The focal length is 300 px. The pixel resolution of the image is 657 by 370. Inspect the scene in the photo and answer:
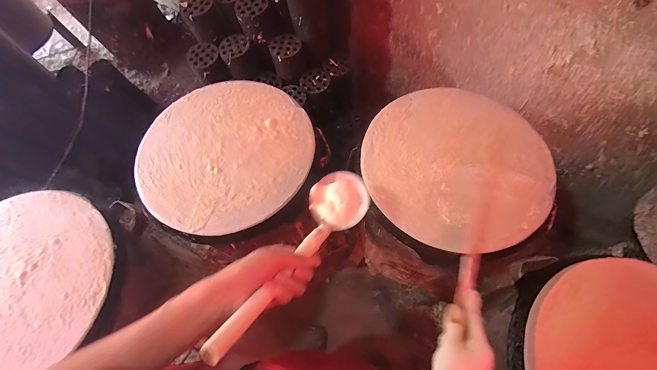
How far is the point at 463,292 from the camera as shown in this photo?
45.2cm

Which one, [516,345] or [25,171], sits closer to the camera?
[516,345]

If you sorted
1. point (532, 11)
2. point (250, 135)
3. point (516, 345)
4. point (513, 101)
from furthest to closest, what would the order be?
point (513, 101) > point (532, 11) > point (250, 135) > point (516, 345)

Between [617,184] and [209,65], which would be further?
[617,184]

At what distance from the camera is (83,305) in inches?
20.73

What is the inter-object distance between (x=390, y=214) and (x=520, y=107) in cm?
79.1

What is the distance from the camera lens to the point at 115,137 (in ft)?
4.641

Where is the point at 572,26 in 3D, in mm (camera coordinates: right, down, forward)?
(642, -415, 782)

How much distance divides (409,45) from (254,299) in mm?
1087

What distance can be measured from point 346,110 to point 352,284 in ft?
2.366

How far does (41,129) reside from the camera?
0.984m

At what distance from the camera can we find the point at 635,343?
46.4 centimetres

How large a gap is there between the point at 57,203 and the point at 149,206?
20.5 centimetres

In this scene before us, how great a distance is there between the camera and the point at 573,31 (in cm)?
79.0

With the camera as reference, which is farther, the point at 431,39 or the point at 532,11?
the point at 431,39

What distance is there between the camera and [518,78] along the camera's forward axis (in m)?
0.974

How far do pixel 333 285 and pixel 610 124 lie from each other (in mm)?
1108

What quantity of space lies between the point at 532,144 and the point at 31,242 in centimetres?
100.6

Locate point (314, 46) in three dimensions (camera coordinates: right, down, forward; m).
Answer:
(-0.044, -0.430, 0.924)

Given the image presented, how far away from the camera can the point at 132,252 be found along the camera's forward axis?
633mm

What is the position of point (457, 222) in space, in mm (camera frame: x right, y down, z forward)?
(237, 69, 547)

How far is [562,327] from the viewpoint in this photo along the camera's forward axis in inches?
18.65

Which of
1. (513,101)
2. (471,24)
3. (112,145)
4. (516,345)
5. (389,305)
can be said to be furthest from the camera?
(112,145)
